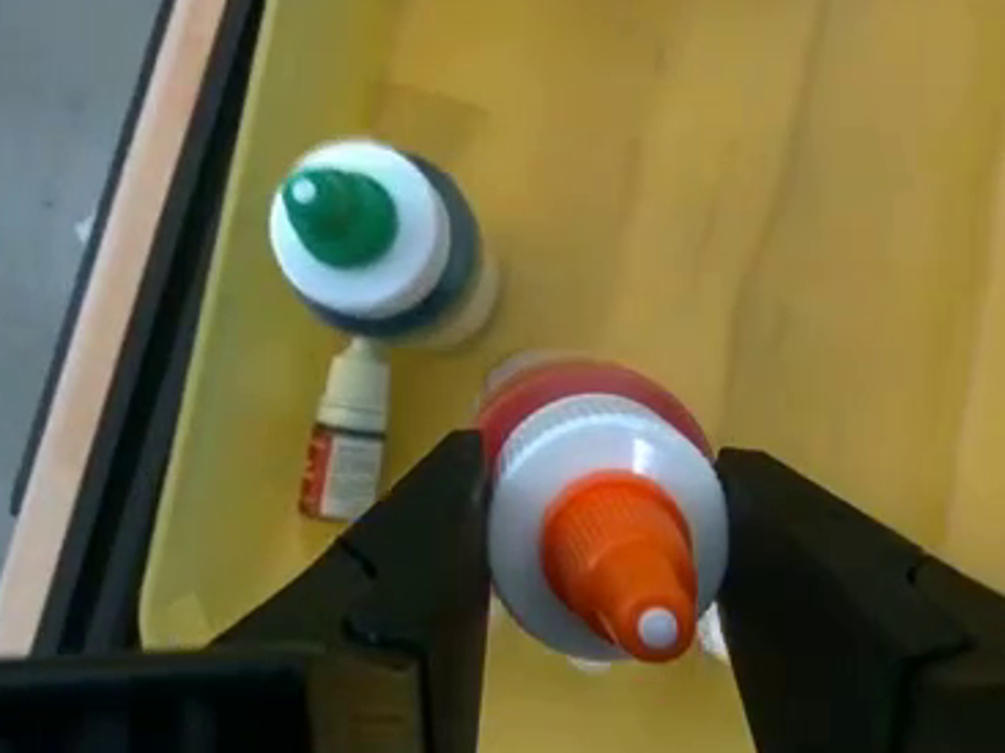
Operator: If a second camera were placed far out along the first camera's view direction, facing back at it, which object would it see as more distant, the green cap at pixel (338, 201) or the tiny bottle at pixel (343, 464)?
Robot: the green cap
Operator: With x increasing rightward, is the step dx from the image centre to the green cap at pixel (338, 201) positive?
Robot: no
Operator: Suppose a fan blew on the green cap at pixel (338, 201) from the side that faces away from the centre of the picture. Which way would it get pushed, left or right?
Robot: right
Operator: Subtracting the camera distance of the green cap at pixel (338, 201) from that of the tiny bottle at pixel (343, 464), is the result positive or negative?
Robot: positive
